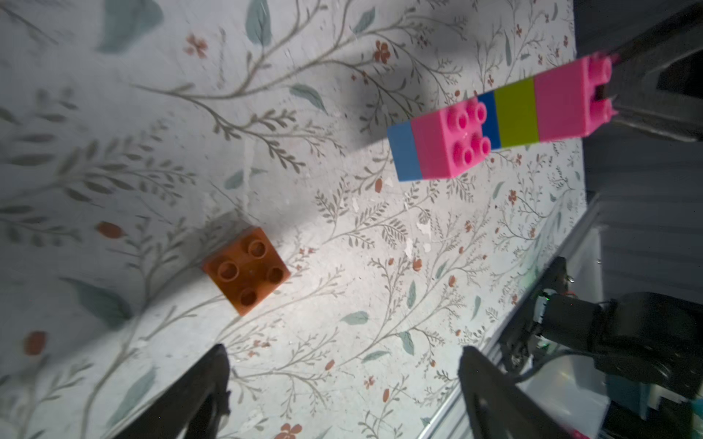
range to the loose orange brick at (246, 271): 0.126 m
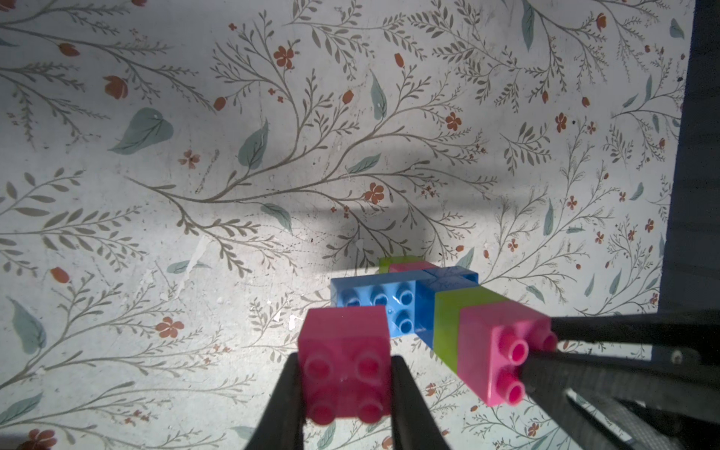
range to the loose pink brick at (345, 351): 0.083 m
